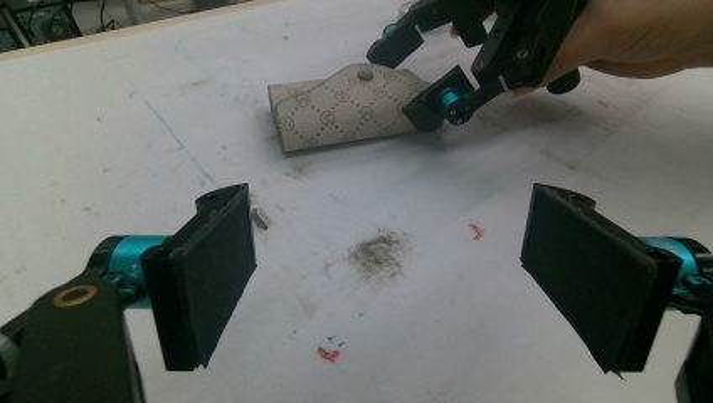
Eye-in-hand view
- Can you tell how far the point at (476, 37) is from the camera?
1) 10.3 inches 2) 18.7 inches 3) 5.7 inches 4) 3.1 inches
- 1) 10.3 inches
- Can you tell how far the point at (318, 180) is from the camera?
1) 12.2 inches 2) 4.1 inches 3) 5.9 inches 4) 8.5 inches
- 4) 8.5 inches
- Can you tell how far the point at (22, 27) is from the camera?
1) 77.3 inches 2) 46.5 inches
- 2) 46.5 inches
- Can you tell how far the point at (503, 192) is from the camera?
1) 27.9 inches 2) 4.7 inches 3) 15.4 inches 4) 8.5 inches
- 4) 8.5 inches
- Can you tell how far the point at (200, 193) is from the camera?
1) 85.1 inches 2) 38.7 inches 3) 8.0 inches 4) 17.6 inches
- 3) 8.0 inches
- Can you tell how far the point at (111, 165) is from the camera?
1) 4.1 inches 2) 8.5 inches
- 2) 8.5 inches
